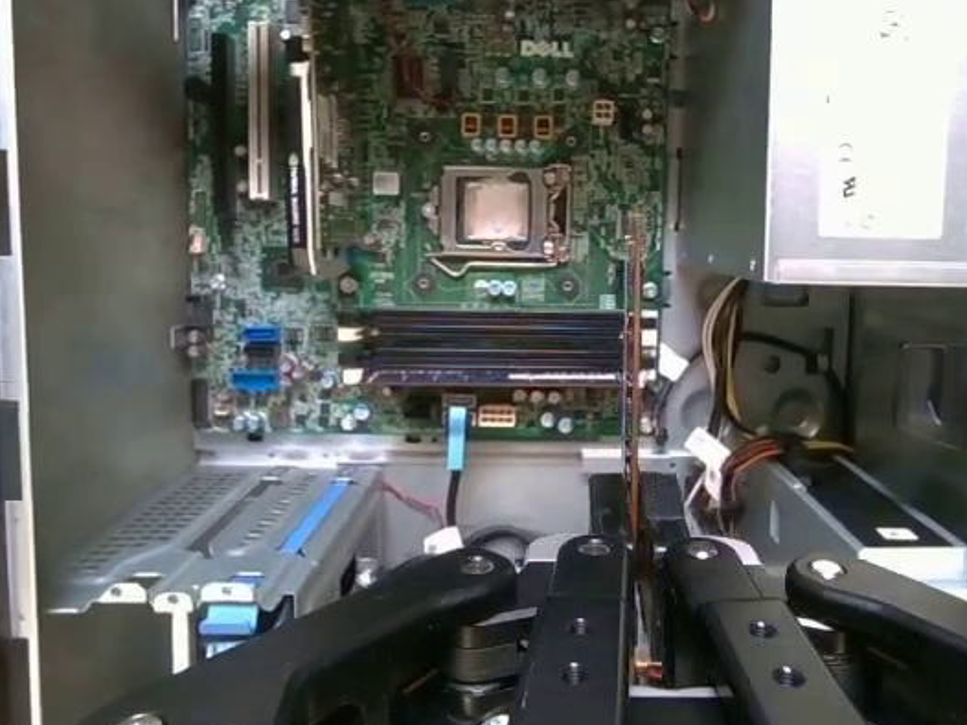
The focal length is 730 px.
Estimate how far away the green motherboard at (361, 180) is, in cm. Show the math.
Actual size: about 24.5 cm
Edge pixels: (190, 176), (666, 189)
Size in pixels = sqrt((666 - 190)^2 + (189 - 176)^2) = 476 px
Distance from the camera = focal length * actual size / size in pixels = 730 * 24.5 / 476 = 37.6 cm
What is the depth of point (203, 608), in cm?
24.4
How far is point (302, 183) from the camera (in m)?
0.303
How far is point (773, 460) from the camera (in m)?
0.356
